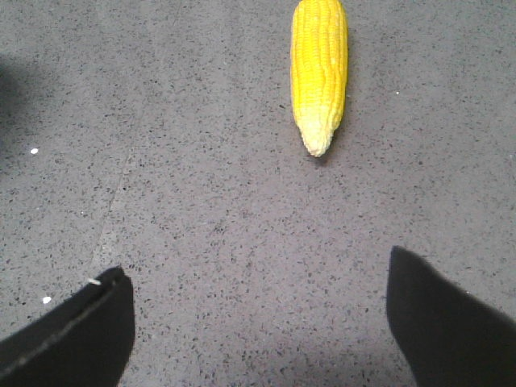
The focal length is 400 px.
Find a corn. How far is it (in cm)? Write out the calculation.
Location: (319, 26)
Edges: (291, 78), (346, 78)
Apparent size = 346 - 291 = 55 px
Physical size ≈ 4.5 cm
Distance = focal length · physical size / apparent size = 400 · 4.5 / 55 = 32.7 cm
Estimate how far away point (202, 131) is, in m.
0.343
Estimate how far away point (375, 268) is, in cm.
27.0
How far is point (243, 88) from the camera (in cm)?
37.4
